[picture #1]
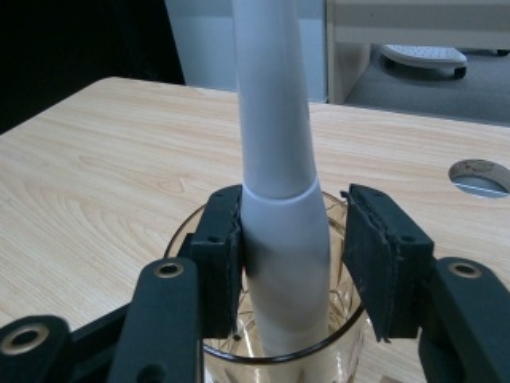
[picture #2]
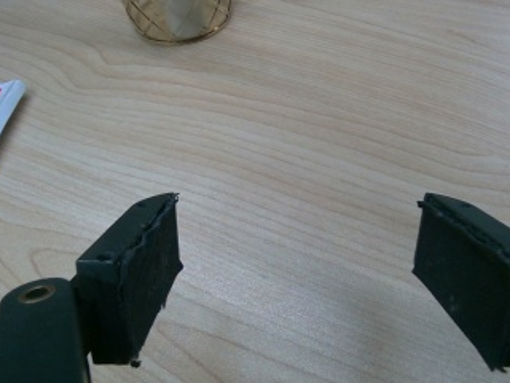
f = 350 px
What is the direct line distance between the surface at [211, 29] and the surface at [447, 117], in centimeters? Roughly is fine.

15

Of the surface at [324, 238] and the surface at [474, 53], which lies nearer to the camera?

surface at [324, 238]

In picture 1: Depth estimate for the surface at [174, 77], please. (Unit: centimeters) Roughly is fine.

163

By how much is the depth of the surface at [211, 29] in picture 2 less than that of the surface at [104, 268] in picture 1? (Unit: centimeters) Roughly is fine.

4

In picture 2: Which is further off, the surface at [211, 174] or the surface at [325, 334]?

surface at [211, 174]

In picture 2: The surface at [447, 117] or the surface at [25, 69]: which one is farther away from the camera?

surface at [25, 69]

